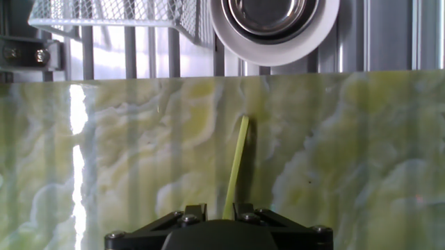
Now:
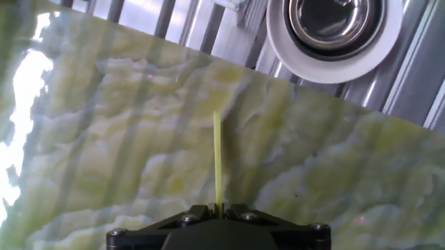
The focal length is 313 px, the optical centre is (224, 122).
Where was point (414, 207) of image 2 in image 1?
[437, 153]
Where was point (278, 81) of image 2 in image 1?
[249, 78]
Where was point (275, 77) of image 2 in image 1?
[246, 76]
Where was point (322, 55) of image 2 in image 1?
[278, 38]
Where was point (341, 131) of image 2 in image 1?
[328, 103]
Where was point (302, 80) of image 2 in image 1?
[271, 69]
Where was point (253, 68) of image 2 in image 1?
[222, 75]
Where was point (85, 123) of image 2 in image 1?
[92, 178]
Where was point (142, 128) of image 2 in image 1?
[142, 165]
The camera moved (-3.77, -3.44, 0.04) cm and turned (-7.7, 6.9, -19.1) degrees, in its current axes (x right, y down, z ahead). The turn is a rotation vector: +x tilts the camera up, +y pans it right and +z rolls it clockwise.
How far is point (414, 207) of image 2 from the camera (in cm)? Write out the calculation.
Same point in image 1: (437, 153)
Lens distortion: small
With the camera's turn undone = (437, 153) rotated by (7.7, -6.9, 19.1) degrees = (370, 167)
Shift in x = 370 - 414 = -44 px
Pixels from centre = 370 - 224 = 146 px
Depth = (focal length × move right - pixels from centre × move ahead) / shift = (313 × (-3.77) - 146 × 0.04) / (-44) = (-1180.01 - 5.84) / (-44) = -1185.85 / (-44) = 27.0 cm
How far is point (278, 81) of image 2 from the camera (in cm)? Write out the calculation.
Same point in image 1: (249, 78)
Lens distortion: small
With the camera's turn undone = (249, 78) rotated by (7.7, -6.9, 19.1) degrees = (232, 40)
Shift in x = 232 - 278 = -46 px
Pixels from centre = 232 - 224 = 8 px
Depth = (focal length × move right - pixels from centre × move ahead) / shift = (313 × (-3.77) - 8 × 0.04) / (-46) = (-1180.01 - 0.32) / (-46) = -1180.33 / (-46) = 25.7 cm
